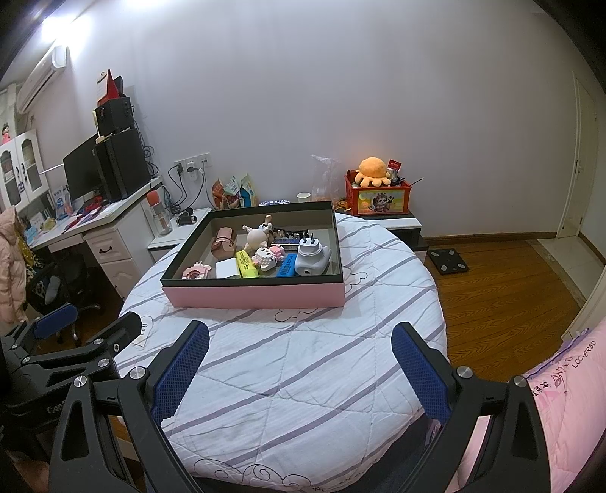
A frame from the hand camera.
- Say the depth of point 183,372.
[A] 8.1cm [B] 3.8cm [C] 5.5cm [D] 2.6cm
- A
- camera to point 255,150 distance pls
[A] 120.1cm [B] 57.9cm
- A
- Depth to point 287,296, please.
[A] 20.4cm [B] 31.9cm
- B
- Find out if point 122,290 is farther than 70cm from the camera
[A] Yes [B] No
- A
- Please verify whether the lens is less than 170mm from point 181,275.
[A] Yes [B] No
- B
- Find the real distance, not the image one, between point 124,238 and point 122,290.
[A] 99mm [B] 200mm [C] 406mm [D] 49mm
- C
